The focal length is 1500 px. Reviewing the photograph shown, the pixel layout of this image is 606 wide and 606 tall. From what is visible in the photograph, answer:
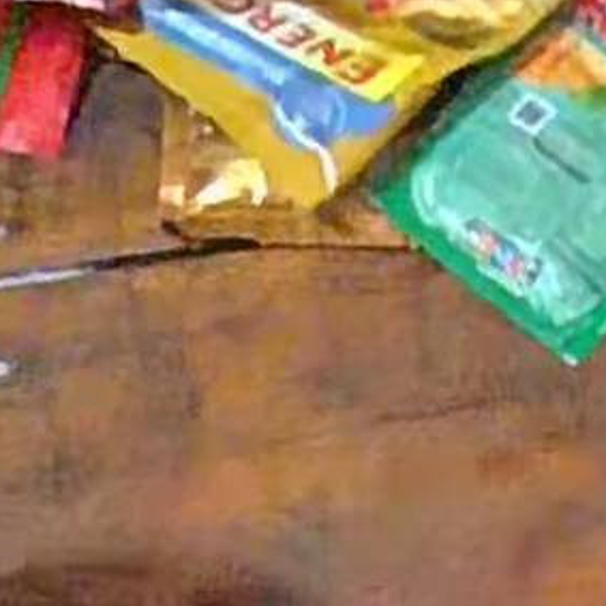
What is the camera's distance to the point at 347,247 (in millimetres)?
396

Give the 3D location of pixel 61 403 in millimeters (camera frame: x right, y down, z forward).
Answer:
(-60, 25, 375)

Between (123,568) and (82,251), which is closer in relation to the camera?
(123,568)

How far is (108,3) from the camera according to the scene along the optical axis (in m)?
0.411

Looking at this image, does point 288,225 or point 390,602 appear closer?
point 390,602

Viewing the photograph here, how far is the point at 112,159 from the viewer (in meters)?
0.415

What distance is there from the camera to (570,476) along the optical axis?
35.6cm

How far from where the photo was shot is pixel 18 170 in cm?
41.3

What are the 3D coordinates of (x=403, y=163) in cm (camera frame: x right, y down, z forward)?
(2.7, -3.7, 40.1)

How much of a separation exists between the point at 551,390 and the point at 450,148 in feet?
0.240

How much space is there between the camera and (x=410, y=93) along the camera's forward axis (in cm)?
39.1

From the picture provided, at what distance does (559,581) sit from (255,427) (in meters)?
0.084

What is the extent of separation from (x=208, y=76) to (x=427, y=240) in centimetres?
7.2

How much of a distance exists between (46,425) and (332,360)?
0.241 feet

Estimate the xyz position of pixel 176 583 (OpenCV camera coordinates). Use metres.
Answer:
(-0.029, 0.065, 0.346)

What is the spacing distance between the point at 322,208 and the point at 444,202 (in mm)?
32

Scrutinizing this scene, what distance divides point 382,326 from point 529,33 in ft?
0.290

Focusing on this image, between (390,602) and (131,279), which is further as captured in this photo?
(131,279)

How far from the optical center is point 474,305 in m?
0.388

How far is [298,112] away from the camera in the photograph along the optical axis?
388 millimetres

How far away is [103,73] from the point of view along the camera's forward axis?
426 mm
